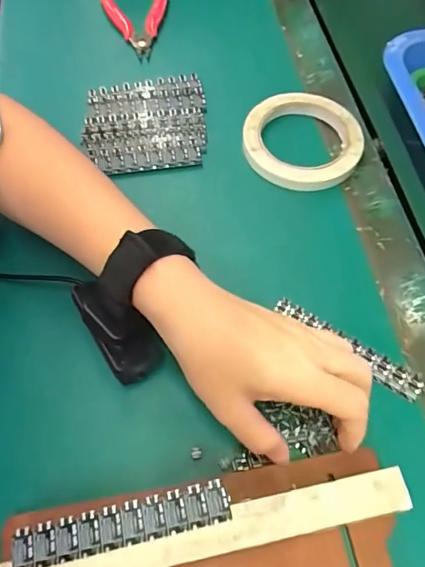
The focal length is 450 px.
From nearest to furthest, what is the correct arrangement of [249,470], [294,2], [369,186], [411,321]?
[249,470]
[411,321]
[369,186]
[294,2]

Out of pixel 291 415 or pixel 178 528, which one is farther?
pixel 291 415

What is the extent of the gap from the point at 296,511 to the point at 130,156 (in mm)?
290

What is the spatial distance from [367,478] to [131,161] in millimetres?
290

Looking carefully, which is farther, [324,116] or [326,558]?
[324,116]

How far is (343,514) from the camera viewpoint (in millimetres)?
241

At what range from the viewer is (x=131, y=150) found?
0.38m

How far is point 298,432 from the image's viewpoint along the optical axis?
0.29 meters

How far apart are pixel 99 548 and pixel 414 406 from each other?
20.7 centimetres

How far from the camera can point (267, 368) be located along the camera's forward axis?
239 millimetres

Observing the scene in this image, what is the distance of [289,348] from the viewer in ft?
0.81

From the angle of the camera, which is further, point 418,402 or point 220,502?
point 418,402

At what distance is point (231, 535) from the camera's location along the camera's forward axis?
0.23 metres

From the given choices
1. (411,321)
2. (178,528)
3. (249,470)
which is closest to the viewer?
(178,528)

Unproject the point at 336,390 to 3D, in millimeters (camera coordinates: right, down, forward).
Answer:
(67, 57, 248)

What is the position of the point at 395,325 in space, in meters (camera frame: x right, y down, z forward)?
(0.132, 0.030, 0.330)

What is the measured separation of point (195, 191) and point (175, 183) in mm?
25

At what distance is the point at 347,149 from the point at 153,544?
1.060ft

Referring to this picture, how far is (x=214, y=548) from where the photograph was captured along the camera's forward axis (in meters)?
0.23

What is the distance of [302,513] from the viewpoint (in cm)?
24.0

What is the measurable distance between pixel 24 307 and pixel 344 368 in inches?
8.87

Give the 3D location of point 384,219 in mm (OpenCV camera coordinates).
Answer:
(141, -53, 370)

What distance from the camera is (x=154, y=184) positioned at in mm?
403
